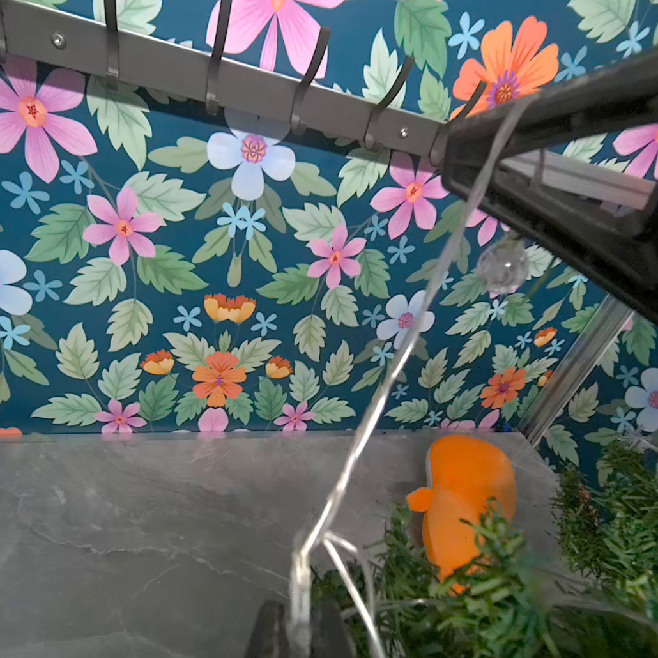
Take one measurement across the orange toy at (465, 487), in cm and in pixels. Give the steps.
Actual span ≈ 14.9 cm
Opposite edges: (422, 535), (500, 450)
Span in the image = sqrt((500 - 422)^2 + (535 - 450)^2) = 115 px
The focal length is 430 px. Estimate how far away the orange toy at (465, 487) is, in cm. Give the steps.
Distance from the camera = focal length * actual span / span in the image = 430 * 14.9 / 115 = 55.7 cm
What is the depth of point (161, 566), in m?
0.442
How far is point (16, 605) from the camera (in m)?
0.382
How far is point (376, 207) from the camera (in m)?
0.486
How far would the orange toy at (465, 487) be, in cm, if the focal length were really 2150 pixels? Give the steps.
Distance from the camera = focal length * actual span / span in the image = 2150 * 14.9 / 115 = 278.6 cm
